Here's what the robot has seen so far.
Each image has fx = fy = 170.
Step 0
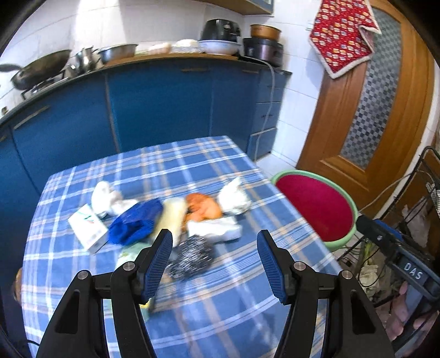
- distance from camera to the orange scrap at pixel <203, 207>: 26 cm
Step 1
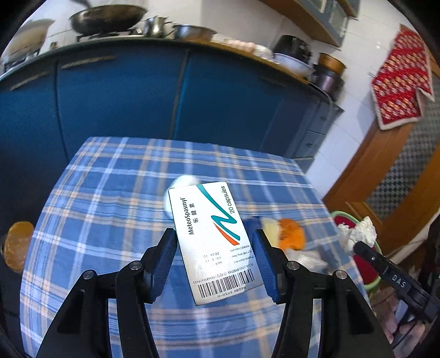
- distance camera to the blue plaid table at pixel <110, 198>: 22 cm
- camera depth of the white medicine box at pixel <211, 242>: 11 cm
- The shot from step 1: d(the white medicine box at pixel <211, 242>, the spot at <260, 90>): 65 cm
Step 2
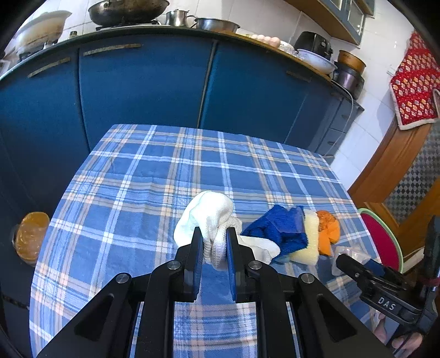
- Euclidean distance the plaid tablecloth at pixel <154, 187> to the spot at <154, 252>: 10 cm
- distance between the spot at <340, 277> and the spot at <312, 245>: 9 cm
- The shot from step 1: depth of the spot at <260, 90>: 57 cm
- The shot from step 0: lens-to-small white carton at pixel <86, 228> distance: 21 cm
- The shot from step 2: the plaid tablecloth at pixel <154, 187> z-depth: 23 cm
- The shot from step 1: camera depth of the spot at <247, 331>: 14 cm
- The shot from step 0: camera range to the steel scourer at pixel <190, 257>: 18 cm
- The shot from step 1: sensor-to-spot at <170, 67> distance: 38 cm
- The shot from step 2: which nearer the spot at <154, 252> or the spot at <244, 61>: The spot at <154, 252>
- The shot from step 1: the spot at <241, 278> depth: 10 cm
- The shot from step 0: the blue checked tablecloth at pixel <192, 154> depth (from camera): 41 cm
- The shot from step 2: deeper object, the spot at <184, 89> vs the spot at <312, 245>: The spot at <184, 89>
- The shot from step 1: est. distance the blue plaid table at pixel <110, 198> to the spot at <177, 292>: 17 cm
